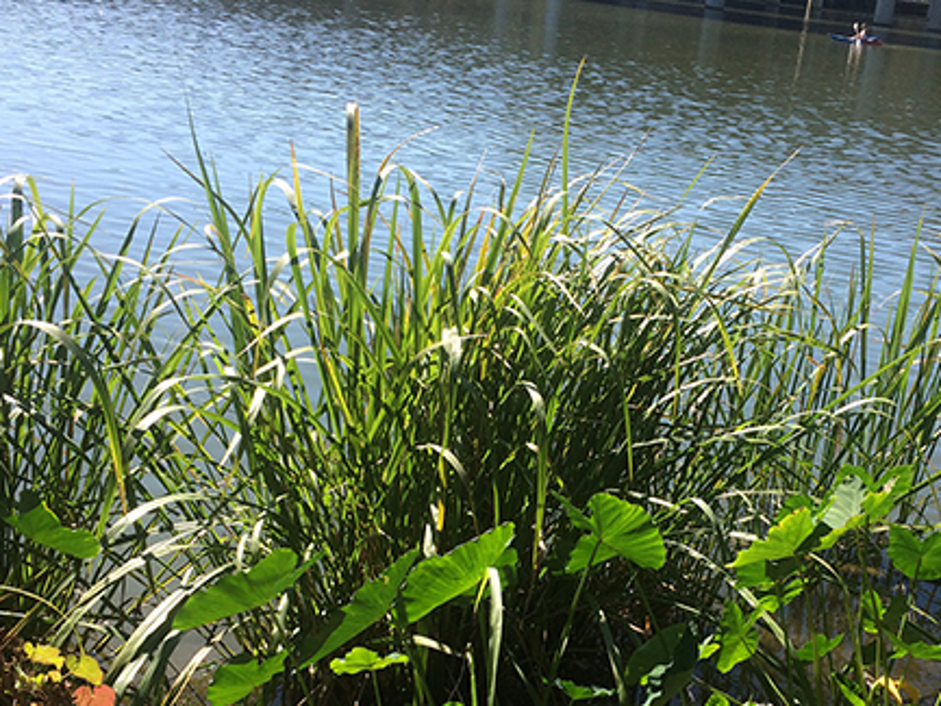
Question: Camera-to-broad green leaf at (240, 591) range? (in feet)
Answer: about 13.4 ft

